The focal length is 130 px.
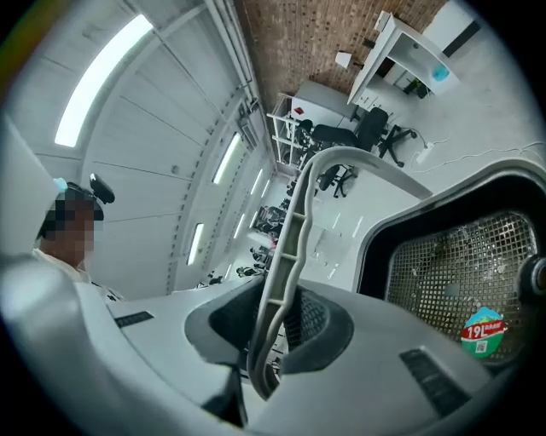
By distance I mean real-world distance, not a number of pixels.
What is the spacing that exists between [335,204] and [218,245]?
12.986 feet

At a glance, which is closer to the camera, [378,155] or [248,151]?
[378,155]

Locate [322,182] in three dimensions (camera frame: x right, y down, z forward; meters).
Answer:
(0.913, -0.597, 2.218)

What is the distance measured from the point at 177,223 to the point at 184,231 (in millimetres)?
234

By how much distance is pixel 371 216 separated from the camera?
4.058 ft

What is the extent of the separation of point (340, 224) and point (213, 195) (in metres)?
3.12

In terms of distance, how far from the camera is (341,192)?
213.6 centimetres

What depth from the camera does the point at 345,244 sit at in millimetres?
1556

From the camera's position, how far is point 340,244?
5.449 feet

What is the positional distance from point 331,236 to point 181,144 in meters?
2.91

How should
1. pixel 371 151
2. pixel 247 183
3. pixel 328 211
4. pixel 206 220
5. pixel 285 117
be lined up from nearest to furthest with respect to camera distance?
pixel 371 151
pixel 285 117
pixel 328 211
pixel 206 220
pixel 247 183

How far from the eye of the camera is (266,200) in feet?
15.35

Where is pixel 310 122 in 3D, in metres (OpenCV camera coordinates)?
(0.490, -1.194, 1.404)

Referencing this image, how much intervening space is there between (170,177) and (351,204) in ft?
9.64

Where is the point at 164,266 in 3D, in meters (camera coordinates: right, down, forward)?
(-2.435, 1.143, 2.295)

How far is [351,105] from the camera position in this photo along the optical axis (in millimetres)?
1430

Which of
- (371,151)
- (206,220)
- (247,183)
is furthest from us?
(247,183)

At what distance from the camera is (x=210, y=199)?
10.691 feet

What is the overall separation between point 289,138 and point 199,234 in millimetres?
3118

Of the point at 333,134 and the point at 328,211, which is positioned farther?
the point at 328,211

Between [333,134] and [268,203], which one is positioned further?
[268,203]

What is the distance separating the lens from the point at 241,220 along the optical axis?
443.0cm

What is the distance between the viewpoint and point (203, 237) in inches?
144.91
